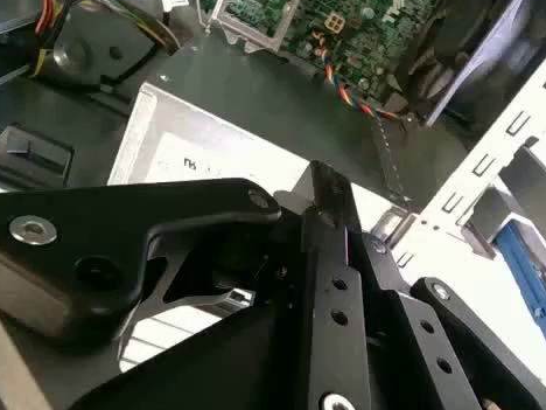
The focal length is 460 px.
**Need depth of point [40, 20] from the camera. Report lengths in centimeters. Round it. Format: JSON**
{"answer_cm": 29}

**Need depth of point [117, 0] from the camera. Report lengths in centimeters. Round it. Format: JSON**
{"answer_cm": 32}

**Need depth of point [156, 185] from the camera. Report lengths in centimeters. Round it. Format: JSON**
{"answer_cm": 10}

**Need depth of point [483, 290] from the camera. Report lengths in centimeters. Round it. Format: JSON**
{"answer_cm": 45}

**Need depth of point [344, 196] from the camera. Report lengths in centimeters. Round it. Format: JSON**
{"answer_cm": 14}

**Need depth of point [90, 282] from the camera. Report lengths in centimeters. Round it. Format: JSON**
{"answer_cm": 7}

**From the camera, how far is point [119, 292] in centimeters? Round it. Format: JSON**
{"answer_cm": 7}

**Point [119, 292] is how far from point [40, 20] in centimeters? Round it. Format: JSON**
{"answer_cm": 28}

